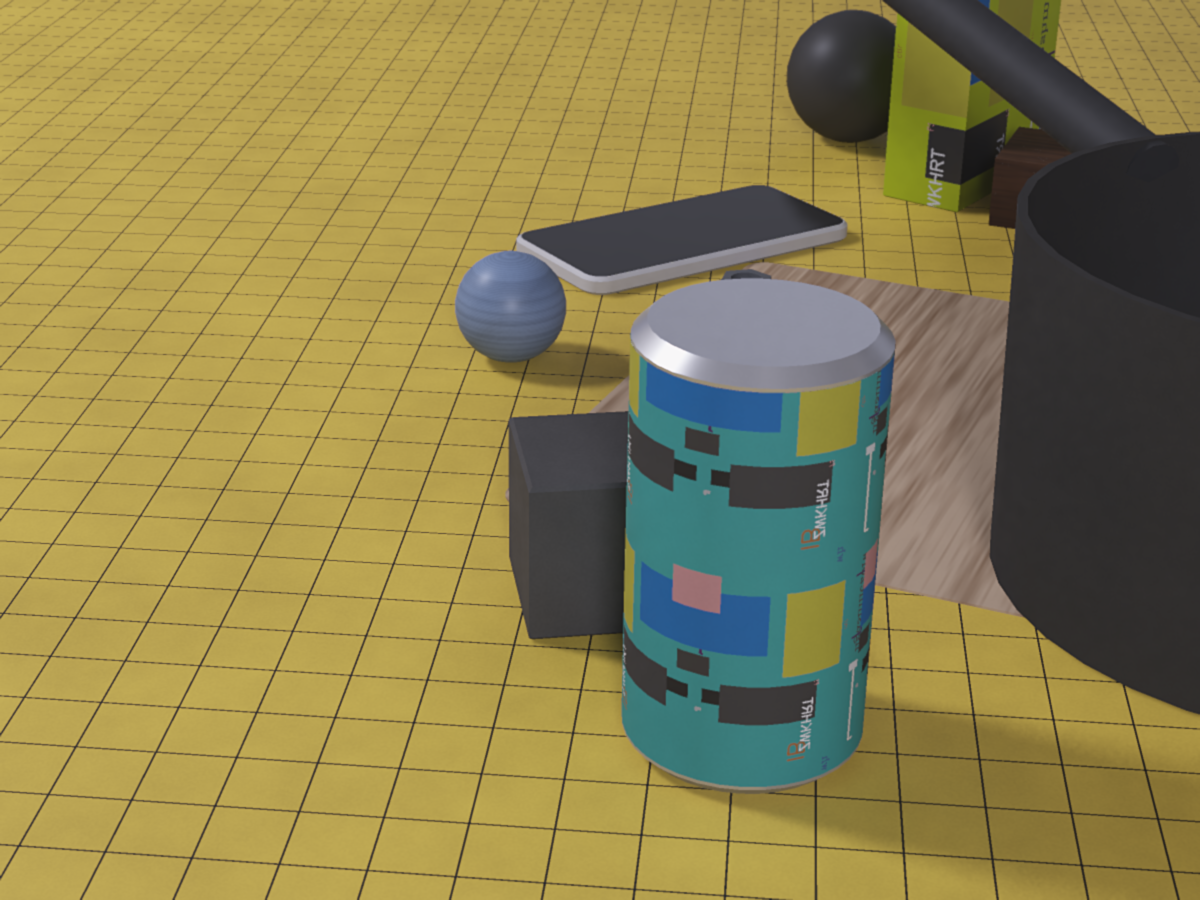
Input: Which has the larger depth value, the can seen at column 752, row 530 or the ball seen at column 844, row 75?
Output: ball
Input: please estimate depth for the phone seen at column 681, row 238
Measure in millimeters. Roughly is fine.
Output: 896
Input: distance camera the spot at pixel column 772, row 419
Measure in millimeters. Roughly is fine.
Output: 485
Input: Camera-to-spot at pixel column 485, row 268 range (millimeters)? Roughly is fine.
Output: 771
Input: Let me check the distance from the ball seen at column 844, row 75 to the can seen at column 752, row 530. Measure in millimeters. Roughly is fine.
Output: 561
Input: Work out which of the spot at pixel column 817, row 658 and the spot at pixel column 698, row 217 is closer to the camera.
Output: spot at pixel column 817, row 658
